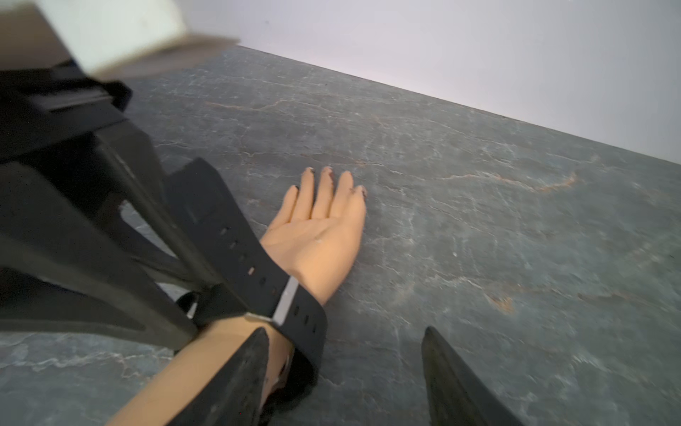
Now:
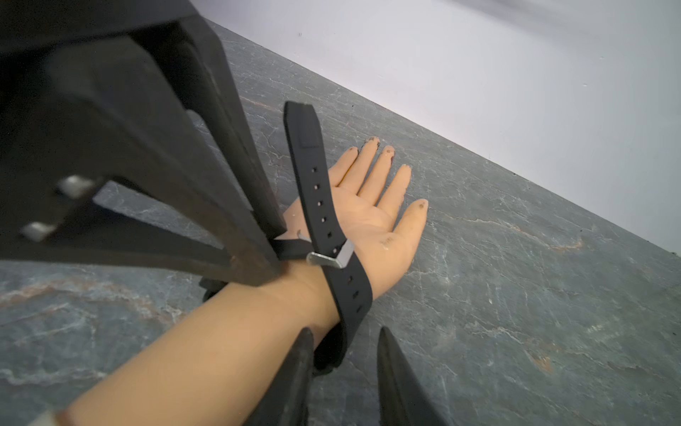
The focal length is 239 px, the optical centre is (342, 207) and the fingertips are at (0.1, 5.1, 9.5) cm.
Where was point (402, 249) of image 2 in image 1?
[339, 236]
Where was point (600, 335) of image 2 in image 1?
[575, 270]
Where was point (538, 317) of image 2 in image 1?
[506, 261]
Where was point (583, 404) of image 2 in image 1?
[541, 335]
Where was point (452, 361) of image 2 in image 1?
[407, 312]
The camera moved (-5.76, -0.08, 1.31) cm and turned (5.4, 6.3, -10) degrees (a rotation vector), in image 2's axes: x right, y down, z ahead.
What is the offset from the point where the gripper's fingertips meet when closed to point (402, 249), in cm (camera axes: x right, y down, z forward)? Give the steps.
Match in image 1: (339, 236)
Lens distortion: small
Without the rotation = (339, 236) rotated by (-5.4, -6.3, 10) degrees = (305, 256)
Shift in x = 305 − 402 = -97 px
Pixels from centre = 305 − 342 = -37 px
Depth = (focal length × move right − pixels from centre × move ahead) / shift = (239 × (-5.76) − (-37) × 1.31) / (-97) = (-1376.64 − (-48.47)) / (-97) = -1328.17 / (-97) = 13.7 cm
Right of the camera = (x − centre x) × depth / focal length = (402 − 342) × 13.7 / 239 = 3.4 cm
Down from the camera = (y − centre y) × depth / focal length = (249 − 207) × 13.7 / 239 = 2.4 cm
Offset = (right, down, depth) − fingertips = (3.4, 2.4, 13.7) − (0.1, 5.1, 9.5) = (3.3, -2.7, 4.2) cm
Between the fingers? no
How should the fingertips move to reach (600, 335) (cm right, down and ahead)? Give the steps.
Match in image 1: (575, 270)
Lens distortion: small
Without the rotation = (575, 270) rotated by (-5.4, -6.3, 10) degrees = (521, 323)
Shift in x = 521 − 600 = -79 px
Pixels from centre = 521 − 342 = 179 px
Depth = (focal length × move right − pixels from centre × move ahead) / shift = (239 × (-5.76) − 179 × 1.31) / (-79) = (-1376.64 − 234.49) / (-79) = -1611.13 / (-79) = 20.4 cm
Right of the camera ≈ 22.1 cm
Down from the camera ≈ 10.3 cm
Offset = (right, down, depth) − fingertips = (22.1, 10.3, 20.4) − (0.1, 5.1, 9.5) = (22.0, 5.2, 10.9) cm
Between the fingers? no
